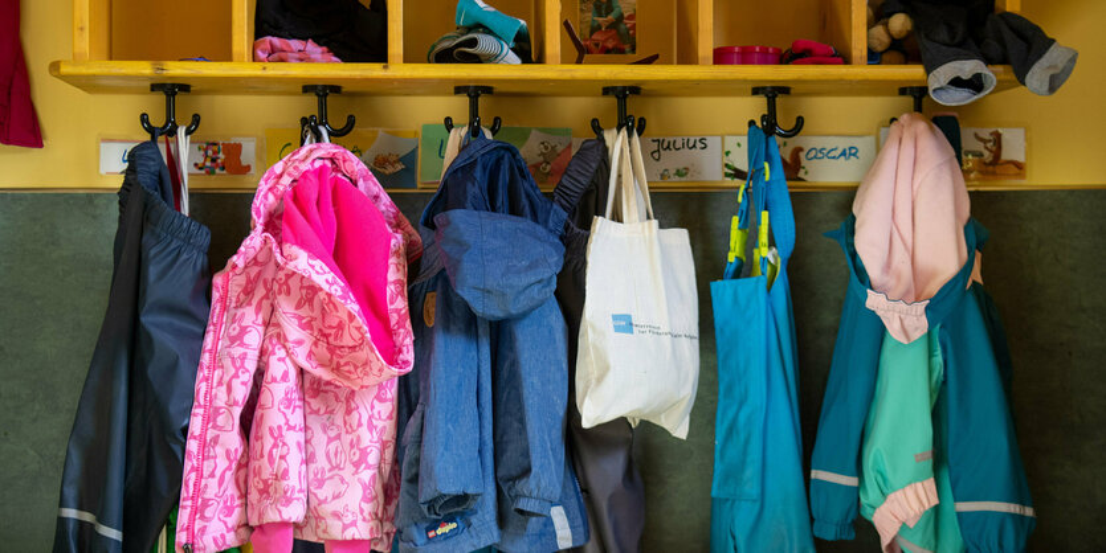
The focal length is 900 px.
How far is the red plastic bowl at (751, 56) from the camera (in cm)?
173.6
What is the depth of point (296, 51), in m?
1.667
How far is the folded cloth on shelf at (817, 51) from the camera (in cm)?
171.9
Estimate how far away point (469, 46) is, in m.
1.660
